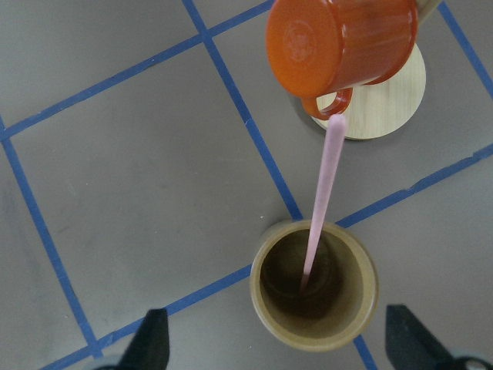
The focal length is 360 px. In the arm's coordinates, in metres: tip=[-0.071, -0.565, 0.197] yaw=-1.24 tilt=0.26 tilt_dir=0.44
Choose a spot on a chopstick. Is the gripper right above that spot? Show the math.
Chopstick: at (323, 192)
Spot straight below the gripper: (267, 274)
Offset right in the image ≈ 0.028 m
Offset up in the image ≈ 0.058 m
Image right, in the arm's axes = (cos(yaw), sin(yaw)) = (cos(-1.24), sin(-1.24)) = (0.325, -0.946)
Image up, in the arm's axes = (-sin(yaw), cos(yaw)) = (0.946, 0.325)
Move = offset right · image right + offset up · image up = 0.028 · (0.325, -0.946) + 0.058 · (0.946, 0.325) = (0.064, -0.008) m
Goal = tip + move = (-0.071, -0.565) + (0.064, -0.008) = (-0.007, -0.573) m
Length of the move = √(0.064² + (-0.008)²) = 0.064 m
Lined up (within 0.02 m)? 0.064 ≥ 0.02, so no
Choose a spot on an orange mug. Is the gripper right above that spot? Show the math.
Orange mug: at (340, 38)
Spot straight below the gripper: (267, 274)
Offset right in the image ≈ 0.040 m
Offset up in the image ≈ 0.142 m
Image right, in the arm's axes = (cos(yaw), sin(yaw)) = (cos(-1.24), sin(-1.24)) = (0.325, -0.946)
Image up, in the arm's axes = (-sin(yaw), cos(yaw)) = (0.946, 0.325)
Move = offset right · image right + offset up · image up = 0.040 · (0.325, -0.946) + 0.142 · (0.946, 0.325) = (0.147, 0.008) m
Goal = tip + move = (-0.071, -0.565) + (0.147, 0.008) = (0.076, -0.557) m
Length of the move = √(0.147² + 0.008²) = 0.147 m
Lined up (within 0.02 m)? 0.147 ≥ 0.02, so no
